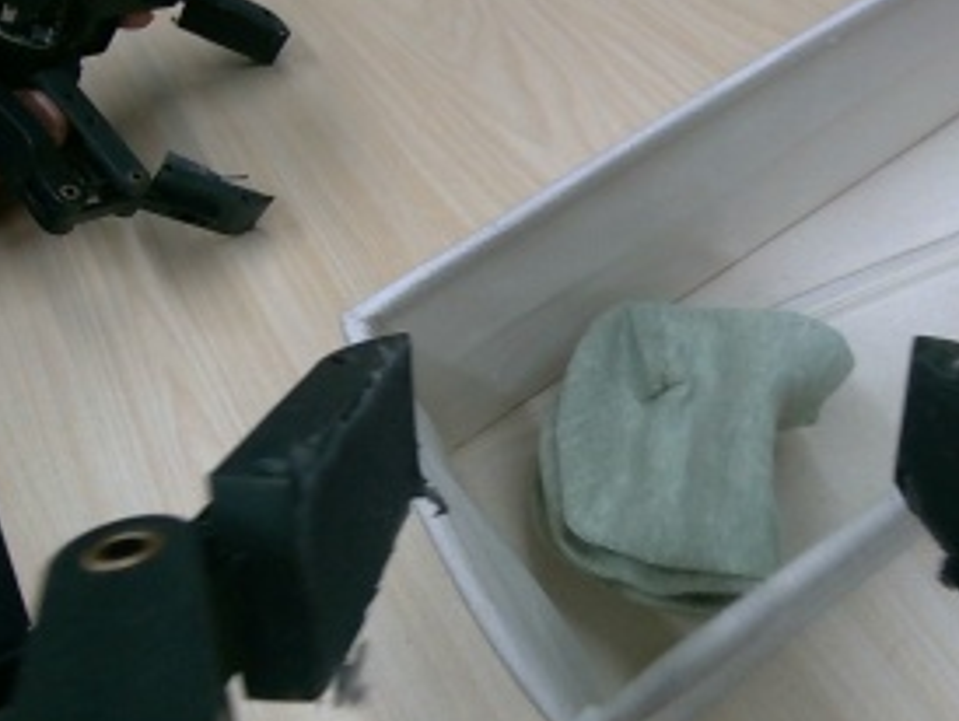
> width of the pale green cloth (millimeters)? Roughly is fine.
60 mm
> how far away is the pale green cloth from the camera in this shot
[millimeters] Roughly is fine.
213 mm
